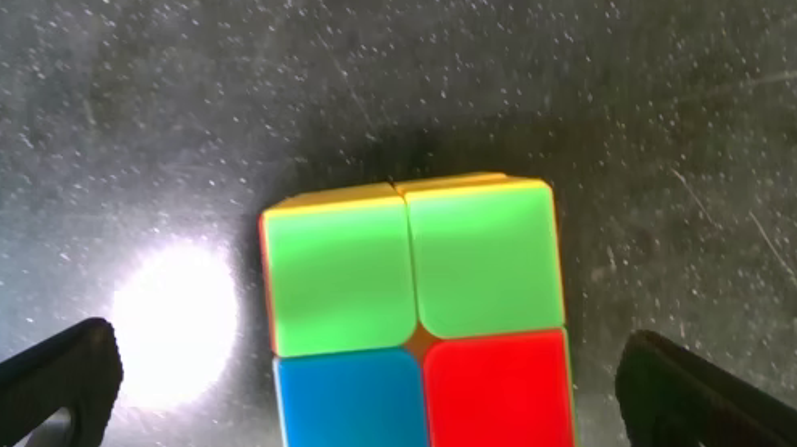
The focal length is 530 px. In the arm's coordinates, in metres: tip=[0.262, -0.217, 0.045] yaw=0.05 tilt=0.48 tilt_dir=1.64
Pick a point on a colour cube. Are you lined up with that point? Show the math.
Colour cube: pixel (412, 312)
Going straight down, the gripper lands at: (370, 335)
Error right in the picture: about 0.007 m
Error up in the picture: about 0.007 m
Picture right, in the arm's axes = (cos(yaw), sin(yaw)) = (cos(0.05), sin(0.05)) = (0.999, 0.050)
Picture up, in the arm's axes = (-sin(yaw), cos(yaw)) = (-0.050, 0.999)
Move = error right * picture right + error up * picture up = 0.007 * (0.999, 0.050) + 0.007 * (-0.050, 0.999) = (0.007, 0.007) m
New position = tip + move = (0.262, -0.217) + (0.007, 0.007) = (0.269, -0.210) m
Length of the move = sqrt(0.007^2 + 0.007^2) = 0.010 m
Lined up (within 0.02 m)? 0.010 < 0.02, so yes
